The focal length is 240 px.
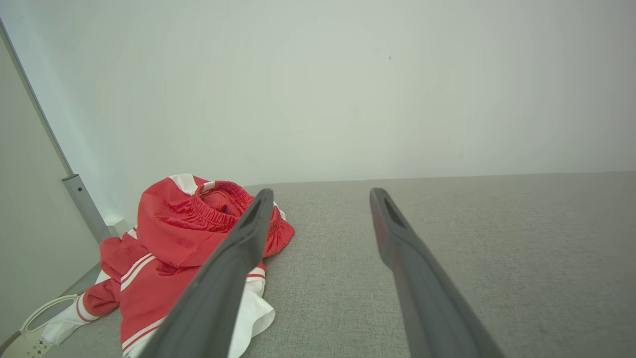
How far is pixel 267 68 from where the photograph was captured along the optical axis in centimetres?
62.2

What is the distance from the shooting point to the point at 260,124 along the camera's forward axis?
68.5 centimetres

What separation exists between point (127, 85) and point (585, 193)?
1.100m

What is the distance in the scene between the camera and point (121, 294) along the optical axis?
0.878 ft

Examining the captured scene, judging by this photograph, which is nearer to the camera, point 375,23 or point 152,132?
point 375,23

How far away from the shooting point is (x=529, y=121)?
58.8cm

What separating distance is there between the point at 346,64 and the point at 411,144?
0.872ft

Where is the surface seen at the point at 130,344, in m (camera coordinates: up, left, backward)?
(-0.158, 0.197, -0.238)

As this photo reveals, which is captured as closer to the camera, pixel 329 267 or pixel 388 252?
pixel 388 252

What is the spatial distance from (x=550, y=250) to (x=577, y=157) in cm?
53.7

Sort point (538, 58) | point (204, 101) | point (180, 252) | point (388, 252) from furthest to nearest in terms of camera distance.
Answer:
point (204, 101), point (538, 58), point (180, 252), point (388, 252)

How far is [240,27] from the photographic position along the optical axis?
1.940 ft

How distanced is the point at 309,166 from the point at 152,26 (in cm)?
56.4

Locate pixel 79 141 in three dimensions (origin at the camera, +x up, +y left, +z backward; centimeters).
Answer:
(17.0, 83.4, -79.0)

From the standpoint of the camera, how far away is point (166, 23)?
1.995 feet

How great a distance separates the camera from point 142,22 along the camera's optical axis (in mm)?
613

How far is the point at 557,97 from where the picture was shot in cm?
55.8

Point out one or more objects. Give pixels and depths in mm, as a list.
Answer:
- garment (174, 249): 266 mm
- grey post (85, 204): 806 mm
